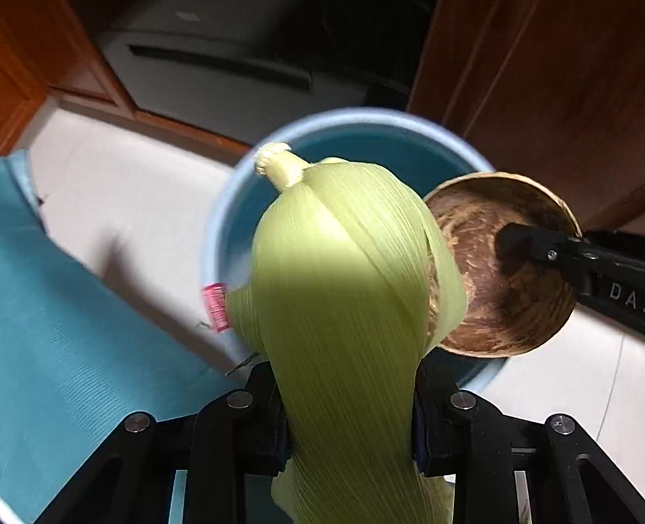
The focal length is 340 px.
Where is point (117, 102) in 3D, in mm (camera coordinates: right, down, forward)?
(-483, -362, 623)

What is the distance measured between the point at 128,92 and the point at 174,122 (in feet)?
0.46

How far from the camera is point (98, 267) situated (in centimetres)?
68.8

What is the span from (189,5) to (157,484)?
45.9cm

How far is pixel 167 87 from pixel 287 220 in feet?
1.98

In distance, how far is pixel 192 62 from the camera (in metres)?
0.42

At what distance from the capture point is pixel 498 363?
0.652 feet

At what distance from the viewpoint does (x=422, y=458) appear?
6.8cm

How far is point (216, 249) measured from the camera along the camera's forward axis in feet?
0.73

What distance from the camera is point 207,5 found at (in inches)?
11.93

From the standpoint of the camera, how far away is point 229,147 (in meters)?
0.64

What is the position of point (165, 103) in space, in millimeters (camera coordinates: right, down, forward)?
(-323, -314, 582)

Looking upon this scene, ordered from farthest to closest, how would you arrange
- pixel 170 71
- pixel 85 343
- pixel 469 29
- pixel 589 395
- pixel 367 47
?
pixel 589 395 > pixel 170 71 > pixel 367 47 > pixel 469 29 > pixel 85 343

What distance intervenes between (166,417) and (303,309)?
125 millimetres

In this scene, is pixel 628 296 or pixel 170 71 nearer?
pixel 628 296

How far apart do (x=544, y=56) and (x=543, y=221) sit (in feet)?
0.55

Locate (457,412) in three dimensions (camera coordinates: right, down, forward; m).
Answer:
(0.032, 0.037, 0.072)

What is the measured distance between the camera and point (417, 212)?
9.2 cm

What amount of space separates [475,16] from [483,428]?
28.6cm

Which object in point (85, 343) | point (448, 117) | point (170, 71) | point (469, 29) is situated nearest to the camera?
point (85, 343)

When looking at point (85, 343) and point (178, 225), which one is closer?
point (85, 343)

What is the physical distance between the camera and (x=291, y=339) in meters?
0.08

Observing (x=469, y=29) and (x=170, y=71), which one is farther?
(x=170, y=71)
